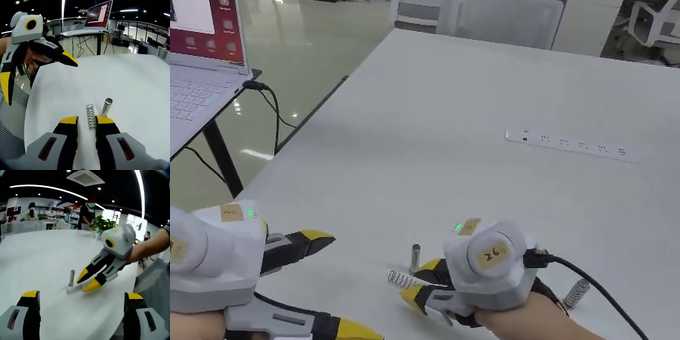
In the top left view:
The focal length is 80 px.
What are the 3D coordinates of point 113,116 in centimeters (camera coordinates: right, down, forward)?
(6.2, 6.7, 14.3)

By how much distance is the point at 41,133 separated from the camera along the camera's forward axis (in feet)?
0.369

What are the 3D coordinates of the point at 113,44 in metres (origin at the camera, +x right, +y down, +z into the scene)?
(1.809, -2.608, 4.053)

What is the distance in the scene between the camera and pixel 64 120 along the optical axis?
92 millimetres

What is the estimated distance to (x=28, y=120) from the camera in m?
0.131

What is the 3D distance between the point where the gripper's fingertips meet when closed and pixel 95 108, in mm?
42

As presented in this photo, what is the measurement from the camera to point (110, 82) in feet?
0.754

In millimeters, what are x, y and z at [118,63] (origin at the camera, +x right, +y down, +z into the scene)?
(166, -103, 331)

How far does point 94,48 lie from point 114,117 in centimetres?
332.1

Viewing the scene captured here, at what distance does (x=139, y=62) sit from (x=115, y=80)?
0.308 m

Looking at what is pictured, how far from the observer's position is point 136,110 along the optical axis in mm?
144

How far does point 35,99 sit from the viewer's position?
18.4cm

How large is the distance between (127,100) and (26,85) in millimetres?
2051

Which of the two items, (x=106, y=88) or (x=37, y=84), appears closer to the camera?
(x=106, y=88)

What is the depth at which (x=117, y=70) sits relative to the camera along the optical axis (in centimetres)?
28.3

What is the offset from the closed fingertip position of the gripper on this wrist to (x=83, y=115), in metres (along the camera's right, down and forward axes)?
(-0.006, 0.005, 0.022)

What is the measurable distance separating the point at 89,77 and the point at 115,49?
390.6cm

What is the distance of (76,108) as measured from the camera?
164 millimetres

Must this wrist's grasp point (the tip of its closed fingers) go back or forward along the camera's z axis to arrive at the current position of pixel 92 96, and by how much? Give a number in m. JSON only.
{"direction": "forward", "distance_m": 0.063}

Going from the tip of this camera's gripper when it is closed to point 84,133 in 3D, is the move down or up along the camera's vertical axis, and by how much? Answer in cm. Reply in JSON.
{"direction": "down", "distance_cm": 2.9}

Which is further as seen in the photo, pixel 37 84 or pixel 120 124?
pixel 37 84

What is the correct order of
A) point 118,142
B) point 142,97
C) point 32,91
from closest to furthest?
point 118,142, point 142,97, point 32,91

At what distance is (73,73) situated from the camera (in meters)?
0.276

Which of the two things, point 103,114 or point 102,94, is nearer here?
point 103,114

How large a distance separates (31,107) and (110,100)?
0.196m

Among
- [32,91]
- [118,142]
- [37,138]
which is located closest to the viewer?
[118,142]

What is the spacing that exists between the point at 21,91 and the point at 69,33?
356 mm
